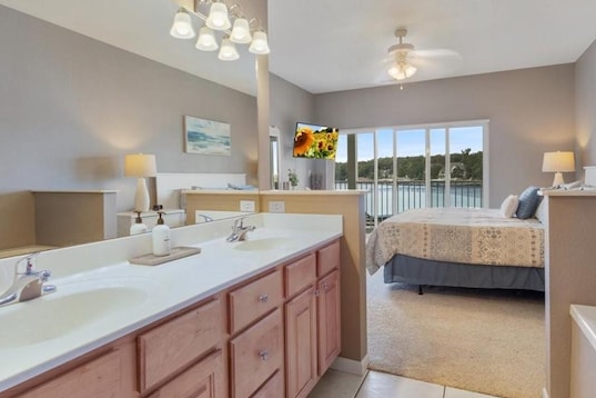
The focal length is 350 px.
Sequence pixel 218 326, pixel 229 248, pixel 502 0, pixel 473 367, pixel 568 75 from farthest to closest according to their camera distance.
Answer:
pixel 568 75
pixel 502 0
pixel 473 367
pixel 229 248
pixel 218 326

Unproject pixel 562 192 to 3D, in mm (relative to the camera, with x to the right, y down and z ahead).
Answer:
(1184, -29, 1537)

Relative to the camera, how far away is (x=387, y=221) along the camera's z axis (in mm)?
3418

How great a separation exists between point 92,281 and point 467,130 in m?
5.86

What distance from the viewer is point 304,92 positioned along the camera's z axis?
6.35 m

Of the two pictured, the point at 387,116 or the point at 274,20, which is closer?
the point at 274,20

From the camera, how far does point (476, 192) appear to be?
5.69 m

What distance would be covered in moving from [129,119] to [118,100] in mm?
85

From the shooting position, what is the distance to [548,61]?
4.82 metres

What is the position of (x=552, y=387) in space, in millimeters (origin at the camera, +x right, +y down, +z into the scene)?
(1197, 883, 1657)

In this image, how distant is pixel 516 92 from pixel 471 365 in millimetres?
4697

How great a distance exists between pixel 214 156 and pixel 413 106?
4833 millimetres

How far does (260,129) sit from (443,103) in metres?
4.37

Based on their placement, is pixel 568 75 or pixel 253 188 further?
pixel 568 75

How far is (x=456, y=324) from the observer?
2681 mm

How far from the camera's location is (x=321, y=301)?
1.82 metres

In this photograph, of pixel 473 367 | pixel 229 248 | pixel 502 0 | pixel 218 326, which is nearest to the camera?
pixel 218 326

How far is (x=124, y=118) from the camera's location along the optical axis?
1444 mm

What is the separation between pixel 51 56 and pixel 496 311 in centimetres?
334

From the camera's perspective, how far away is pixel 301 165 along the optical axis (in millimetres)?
6038

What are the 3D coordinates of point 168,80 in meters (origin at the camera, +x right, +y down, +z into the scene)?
(-0.62, -0.57, 1.66)

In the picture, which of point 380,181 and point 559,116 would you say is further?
point 380,181

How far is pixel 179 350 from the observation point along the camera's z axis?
994 millimetres
